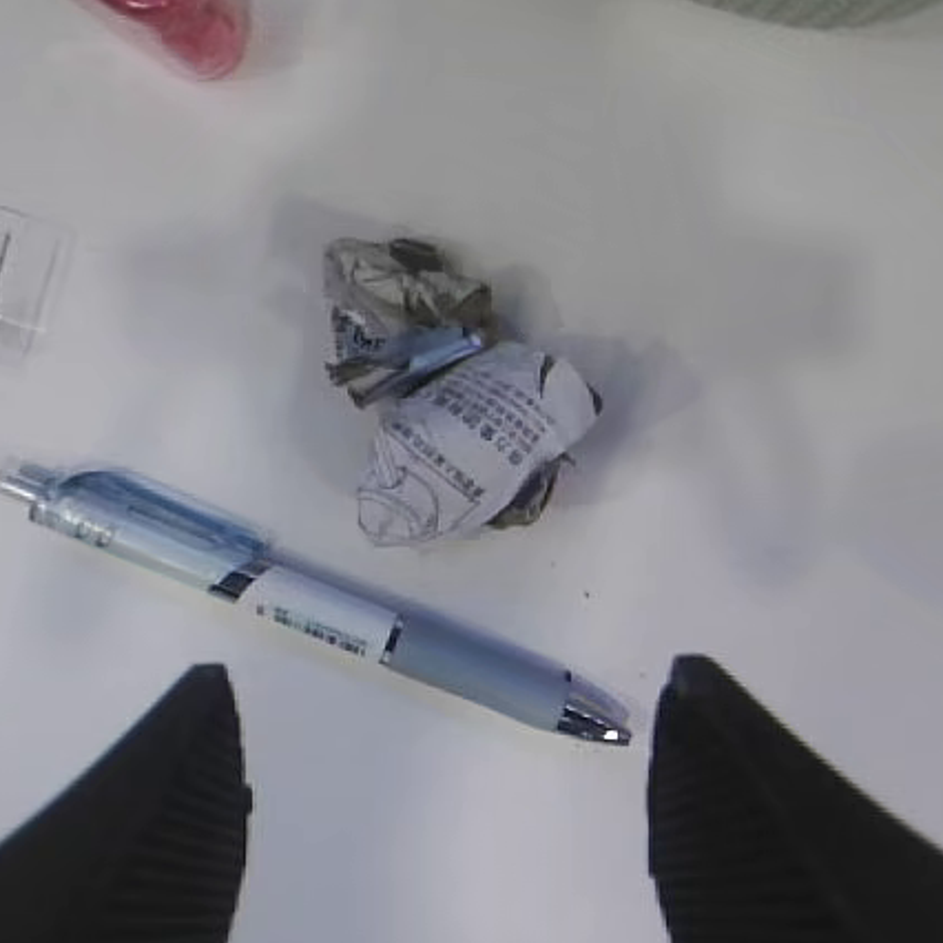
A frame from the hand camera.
L/R of the pink sharpener near (x=191, y=16) w.r.t. gripper - Left.
L/R of the blue-grey pen near (x=122, y=514) w.r.t. gripper - Left.
the pink sharpener near (x=191, y=16) approach depth from fingertips - 0.134m.
tool-frame up/down offset to the pink sharpener near (x=191, y=16) - 0.064m up.
